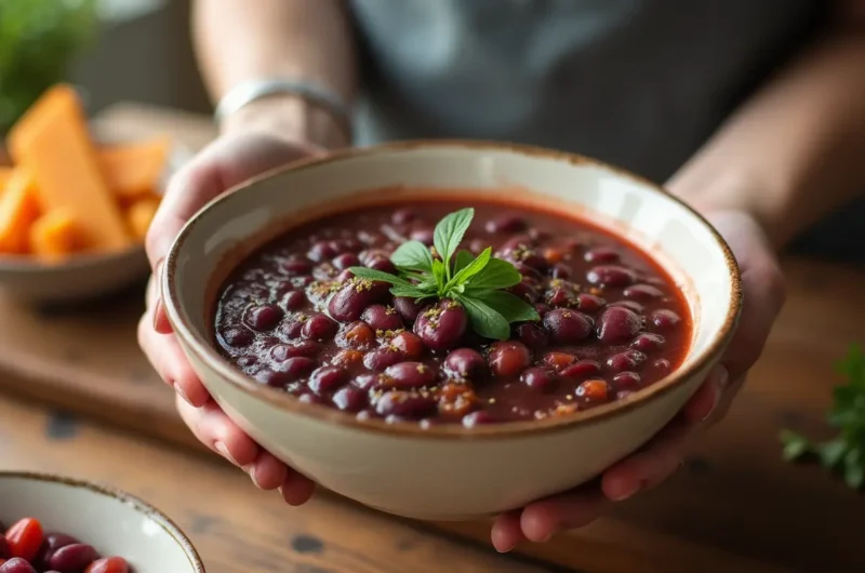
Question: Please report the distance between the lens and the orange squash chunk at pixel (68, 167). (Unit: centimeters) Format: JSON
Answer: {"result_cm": 75.9}

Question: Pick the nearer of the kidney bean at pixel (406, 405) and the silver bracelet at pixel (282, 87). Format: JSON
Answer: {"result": "kidney bean"}

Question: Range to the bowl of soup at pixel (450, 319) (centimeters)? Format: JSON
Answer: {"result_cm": 48.6}

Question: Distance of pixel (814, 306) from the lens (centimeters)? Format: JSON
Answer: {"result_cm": 73.1}

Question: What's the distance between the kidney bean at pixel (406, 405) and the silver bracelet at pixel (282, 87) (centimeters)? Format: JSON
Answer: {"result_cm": 30.4}

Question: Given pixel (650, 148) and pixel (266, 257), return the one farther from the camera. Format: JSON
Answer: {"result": "pixel (650, 148)"}

